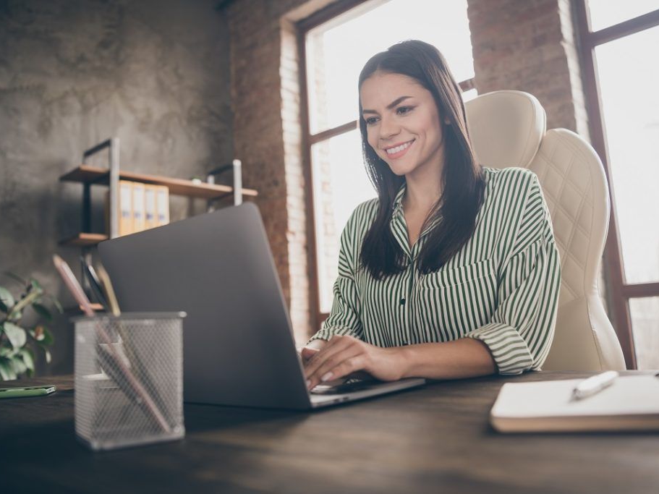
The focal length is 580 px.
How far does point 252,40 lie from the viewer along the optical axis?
4601 millimetres

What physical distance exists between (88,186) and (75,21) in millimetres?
1156

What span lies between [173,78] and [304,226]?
148 centimetres

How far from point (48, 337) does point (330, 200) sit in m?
2.06

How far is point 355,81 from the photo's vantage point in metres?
4.16

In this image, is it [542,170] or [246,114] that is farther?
[246,114]

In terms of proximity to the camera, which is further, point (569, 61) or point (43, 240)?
point (43, 240)

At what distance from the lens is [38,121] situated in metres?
3.68

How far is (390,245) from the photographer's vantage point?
143 cm

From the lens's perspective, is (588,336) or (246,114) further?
(246,114)

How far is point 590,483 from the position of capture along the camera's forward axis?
0.34 metres

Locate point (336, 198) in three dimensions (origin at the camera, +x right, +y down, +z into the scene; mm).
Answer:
(48, -356, 4246)

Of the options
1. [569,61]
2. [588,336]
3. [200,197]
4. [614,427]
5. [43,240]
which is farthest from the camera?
[200,197]

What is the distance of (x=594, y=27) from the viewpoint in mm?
2982

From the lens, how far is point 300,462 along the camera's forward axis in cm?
44

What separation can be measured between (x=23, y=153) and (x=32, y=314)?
0.99 m

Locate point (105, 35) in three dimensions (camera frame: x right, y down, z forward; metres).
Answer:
(-1.55, -1.47, 4.06)

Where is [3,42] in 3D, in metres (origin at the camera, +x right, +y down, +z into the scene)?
(-2.01, -1.26, 3.61)

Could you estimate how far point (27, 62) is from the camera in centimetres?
369

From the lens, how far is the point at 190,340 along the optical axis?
72cm

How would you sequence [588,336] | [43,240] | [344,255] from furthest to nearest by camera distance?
1. [43,240]
2. [344,255]
3. [588,336]

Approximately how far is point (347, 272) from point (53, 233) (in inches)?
108

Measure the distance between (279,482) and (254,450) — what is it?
102 millimetres
